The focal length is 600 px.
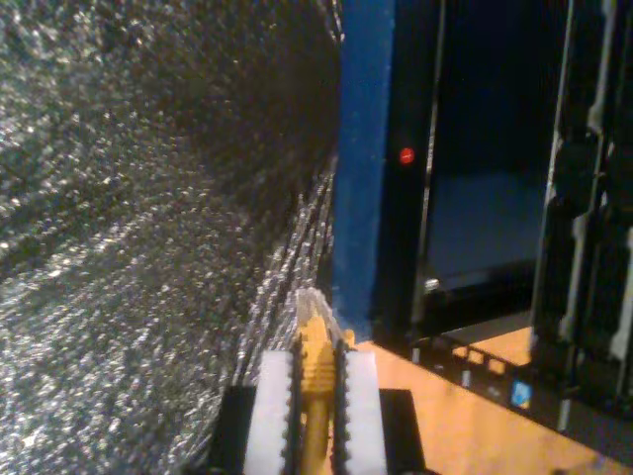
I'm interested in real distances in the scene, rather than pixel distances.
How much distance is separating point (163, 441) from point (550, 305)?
0.745 ft

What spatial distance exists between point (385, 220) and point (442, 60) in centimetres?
11.8

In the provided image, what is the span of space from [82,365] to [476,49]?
1.092ft

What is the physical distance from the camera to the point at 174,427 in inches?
12.17

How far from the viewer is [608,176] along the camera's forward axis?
313 mm

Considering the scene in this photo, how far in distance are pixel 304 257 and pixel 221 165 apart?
0.253ft

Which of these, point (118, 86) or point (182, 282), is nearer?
point (118, 86)

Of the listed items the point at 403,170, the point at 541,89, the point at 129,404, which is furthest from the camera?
the point at 541,89

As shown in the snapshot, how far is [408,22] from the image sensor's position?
1.293 feet

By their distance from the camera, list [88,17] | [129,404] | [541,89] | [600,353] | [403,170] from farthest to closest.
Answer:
[541,89] → [403,170] → [600,353] → [129,404] → [88,17]

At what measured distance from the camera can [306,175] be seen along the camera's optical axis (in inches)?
13.58

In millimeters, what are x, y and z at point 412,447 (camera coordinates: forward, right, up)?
(190, 28, -67)

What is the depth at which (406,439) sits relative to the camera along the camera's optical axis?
193 millimetres

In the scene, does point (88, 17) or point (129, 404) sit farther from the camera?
point (129, 404)

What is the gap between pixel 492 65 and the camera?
45.2 centimetres

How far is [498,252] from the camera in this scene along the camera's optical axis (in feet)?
1.72

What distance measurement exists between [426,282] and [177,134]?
0.25m

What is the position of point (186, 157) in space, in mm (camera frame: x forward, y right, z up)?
(296, -67, 38)

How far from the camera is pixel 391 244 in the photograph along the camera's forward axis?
449 mm

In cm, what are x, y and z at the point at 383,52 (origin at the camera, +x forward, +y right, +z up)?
(39.5, 3.9, 11.9)

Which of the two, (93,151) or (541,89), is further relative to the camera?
(541,89)

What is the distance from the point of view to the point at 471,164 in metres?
0.47

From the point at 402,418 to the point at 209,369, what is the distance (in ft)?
0.48
